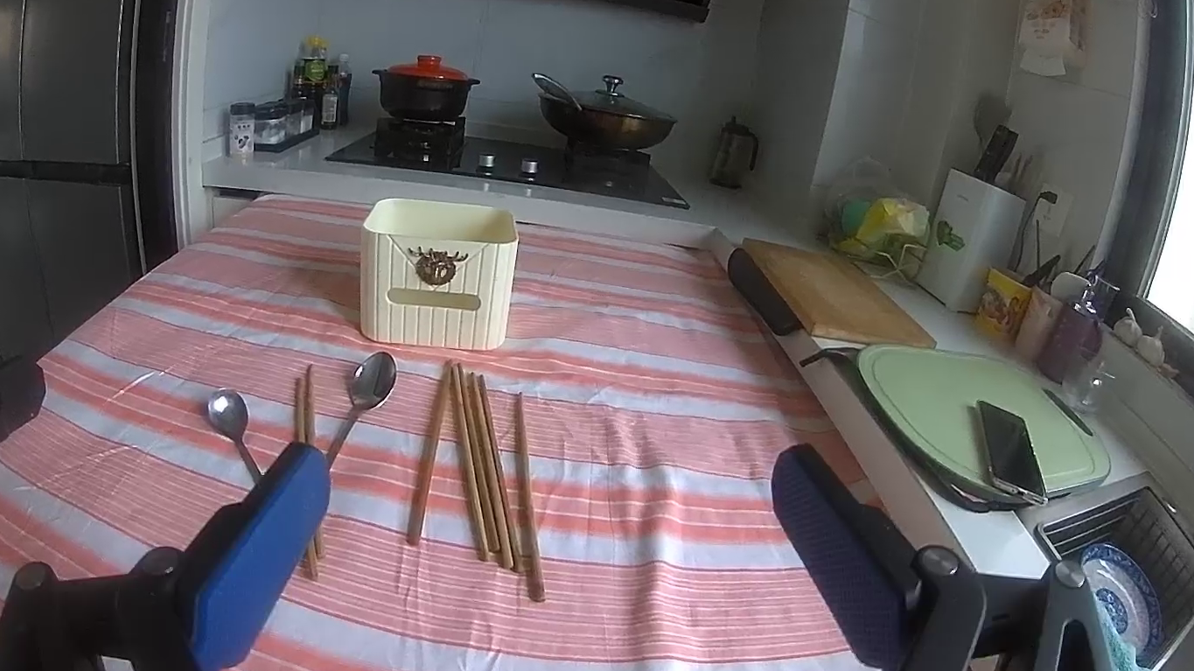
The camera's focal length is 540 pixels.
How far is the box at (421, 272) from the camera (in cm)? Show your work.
Actual size: about 15.4 cm
Opposite edges: (362, 268), (512, 280)
Size in the image = sqrt((512 - 362)^2 + (280 - 268)^2) = 150 px
Depth = focal length * actual size / size in the image = 540 * 15.4 / 150 = 55.4 cm
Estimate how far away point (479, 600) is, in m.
0.297
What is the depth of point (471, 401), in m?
0.486
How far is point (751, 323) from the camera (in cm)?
72.9
